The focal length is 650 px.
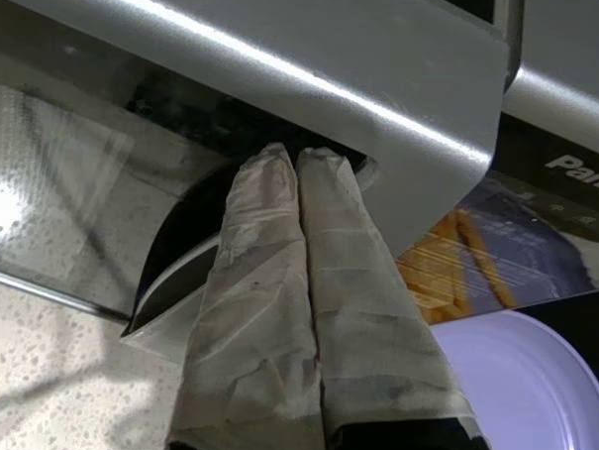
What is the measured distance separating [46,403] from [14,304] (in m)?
0.057

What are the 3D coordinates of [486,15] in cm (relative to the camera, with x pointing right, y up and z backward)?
(4.0, 4.5, -14.1)

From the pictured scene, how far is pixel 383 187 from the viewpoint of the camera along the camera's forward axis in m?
0.135

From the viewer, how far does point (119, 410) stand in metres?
0.352

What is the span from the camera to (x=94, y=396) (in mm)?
348

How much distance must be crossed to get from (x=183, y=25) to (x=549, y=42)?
8.0 cm

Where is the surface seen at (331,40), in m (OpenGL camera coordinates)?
(0.005, 0.034, -0.118)

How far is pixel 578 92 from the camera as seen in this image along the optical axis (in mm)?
141

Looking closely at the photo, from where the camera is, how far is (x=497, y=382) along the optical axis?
449mm

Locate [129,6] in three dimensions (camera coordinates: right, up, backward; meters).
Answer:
(-0.029, 0.037, -0.107)

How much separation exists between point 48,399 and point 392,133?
0.944ft

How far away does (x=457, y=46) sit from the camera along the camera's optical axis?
0.428ft

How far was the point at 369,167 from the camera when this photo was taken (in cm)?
13.0

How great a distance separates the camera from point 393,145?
12.3 cm

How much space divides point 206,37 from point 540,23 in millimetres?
75

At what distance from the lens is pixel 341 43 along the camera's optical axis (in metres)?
0.119

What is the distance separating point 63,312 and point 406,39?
286 mm
